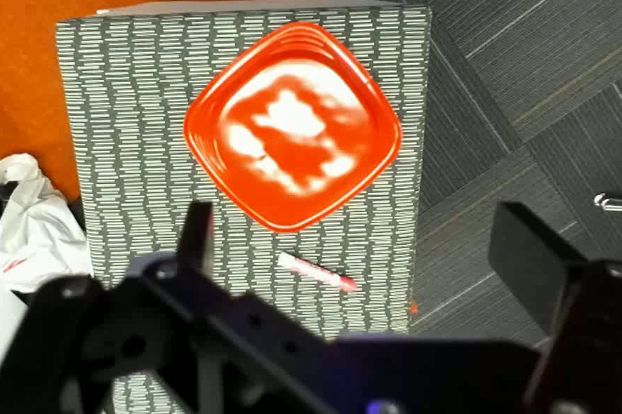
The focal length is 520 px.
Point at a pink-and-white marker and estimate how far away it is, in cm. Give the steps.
Location: (298, 265)
Edge pixels: (278, 257), (356, 289)
Span in pixels = sqrt((356 - 278)**2 + (289 - 257)**2) = 84 px
Physical span ~ 13.1 cm
Depth = focal length * physical span / span in pixels = 520 * 13.1 / 84 = 81.1 cm
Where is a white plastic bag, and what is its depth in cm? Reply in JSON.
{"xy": [33, 250], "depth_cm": 118.5}
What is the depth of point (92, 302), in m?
0.10
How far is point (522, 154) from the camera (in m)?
1.32
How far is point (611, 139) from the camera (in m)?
1.30
